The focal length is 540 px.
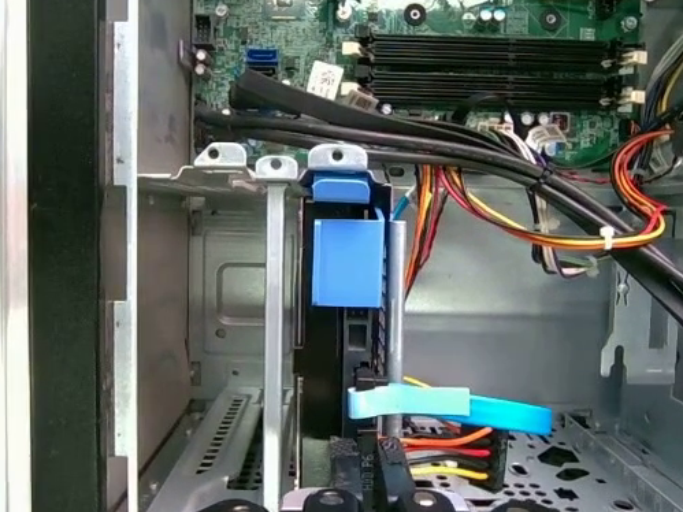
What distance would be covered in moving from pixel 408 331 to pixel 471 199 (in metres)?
0.11

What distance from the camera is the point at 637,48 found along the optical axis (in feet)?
0.93

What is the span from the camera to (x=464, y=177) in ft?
1.04

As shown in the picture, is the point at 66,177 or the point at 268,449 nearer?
the point at 66,177

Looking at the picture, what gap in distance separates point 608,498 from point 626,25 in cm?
24.3

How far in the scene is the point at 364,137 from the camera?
0.738ft

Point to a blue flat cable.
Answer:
(442, 404)

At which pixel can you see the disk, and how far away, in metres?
(348,263), 0.160 metres

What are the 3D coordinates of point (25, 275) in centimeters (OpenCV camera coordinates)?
(-18.5, 1.2, 31.2)

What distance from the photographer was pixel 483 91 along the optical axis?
0.29 m

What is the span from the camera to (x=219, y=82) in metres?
0.29

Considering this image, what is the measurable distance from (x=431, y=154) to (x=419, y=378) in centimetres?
14.6

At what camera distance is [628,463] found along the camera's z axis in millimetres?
261

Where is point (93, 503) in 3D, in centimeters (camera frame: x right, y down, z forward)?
(-6.7, 6.7, 14.5)

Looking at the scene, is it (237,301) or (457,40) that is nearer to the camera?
(457,40)

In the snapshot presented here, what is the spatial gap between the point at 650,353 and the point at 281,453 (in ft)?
0.65

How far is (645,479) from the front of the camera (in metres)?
0.24

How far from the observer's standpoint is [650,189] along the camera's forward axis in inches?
11.01

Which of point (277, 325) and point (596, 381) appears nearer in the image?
point (277, 325)
